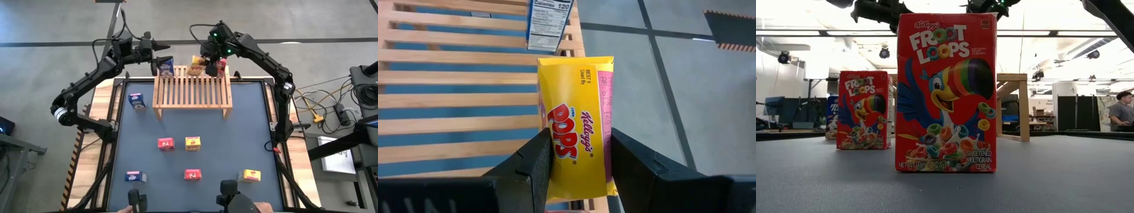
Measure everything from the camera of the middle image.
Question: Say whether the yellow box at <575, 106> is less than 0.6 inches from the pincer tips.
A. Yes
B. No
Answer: B. No

